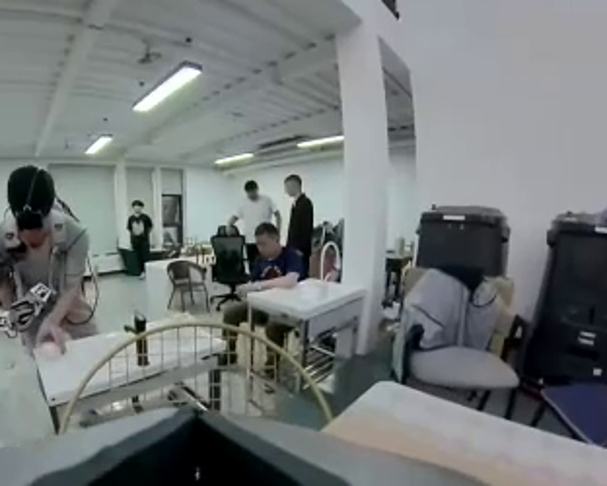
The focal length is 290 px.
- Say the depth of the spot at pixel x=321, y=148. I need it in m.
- The estimated depth of the spot at pixel x=321, y=148 from the camera is 5.362 m.
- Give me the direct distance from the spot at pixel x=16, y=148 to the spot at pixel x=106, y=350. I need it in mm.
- The straight-line distance between the spot at pixel x=16, y=148 and the spot at pixel x=106, y=350 is 5214 mm.
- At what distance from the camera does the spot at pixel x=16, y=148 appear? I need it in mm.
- The spot at pixel x=16, y=148 appears at a camera distance of 3344 mm.
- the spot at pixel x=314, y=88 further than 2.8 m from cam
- Yep
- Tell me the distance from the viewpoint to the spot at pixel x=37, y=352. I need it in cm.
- The spot at pixel x=37, y=352 lies at roughly 74.7 cm from the camera.
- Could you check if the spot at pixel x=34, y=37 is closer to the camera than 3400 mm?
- Yep
